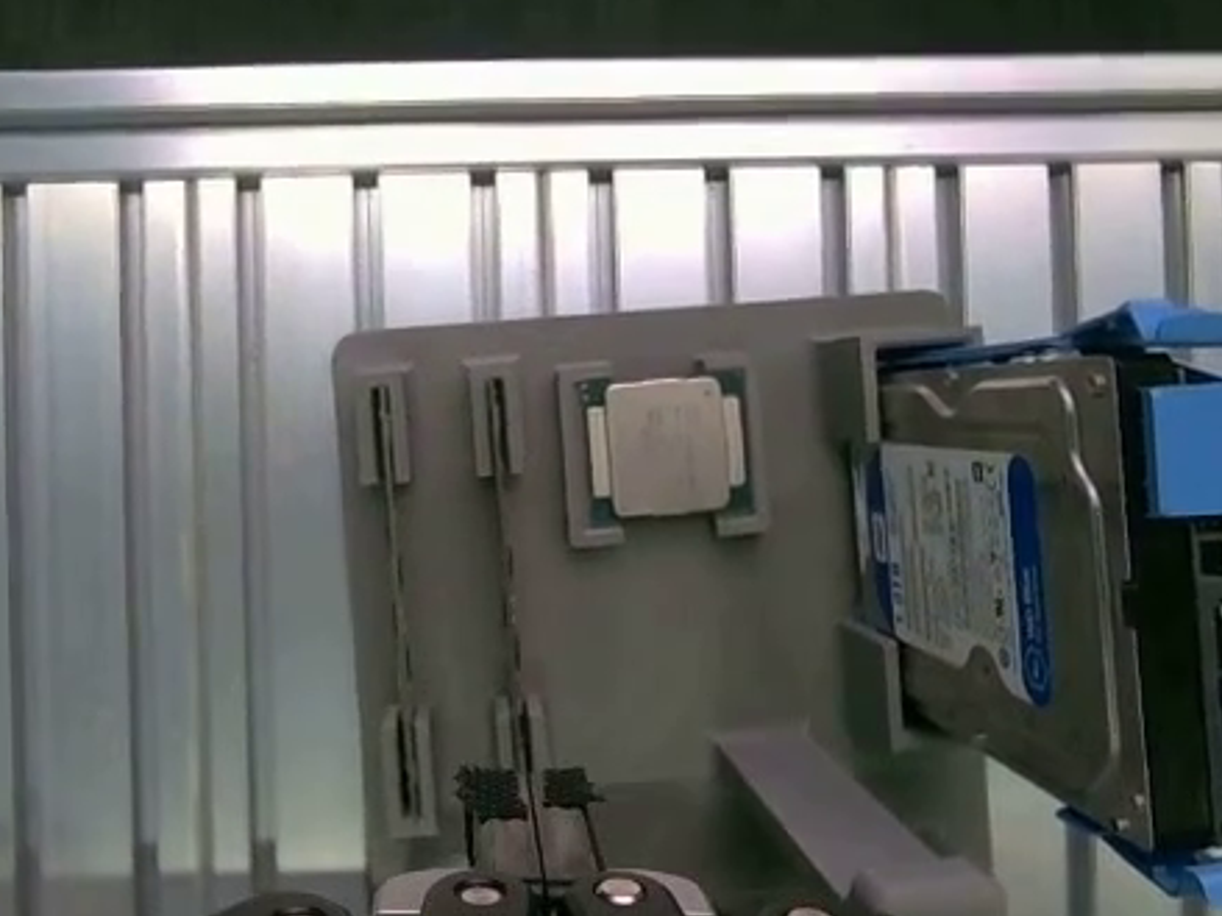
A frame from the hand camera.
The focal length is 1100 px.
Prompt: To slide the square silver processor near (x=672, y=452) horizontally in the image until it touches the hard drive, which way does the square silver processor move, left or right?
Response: right

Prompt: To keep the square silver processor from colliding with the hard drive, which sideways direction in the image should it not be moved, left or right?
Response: right

